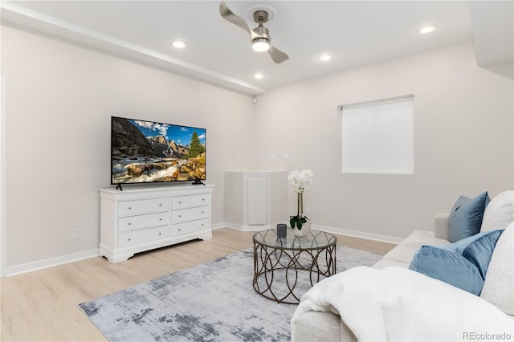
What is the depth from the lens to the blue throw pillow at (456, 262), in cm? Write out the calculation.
Edges: (414, 253), (485, 279)
Real size across the line of sight ≈ 26.9 cm
Size in the image = √((485 - 414)² + (279 - 253)²) = 76 px
Focal length ≈ 280 px
Depth = focal length · real size / size in the image = 280 · 26.9 / 76 = 99.1 cm
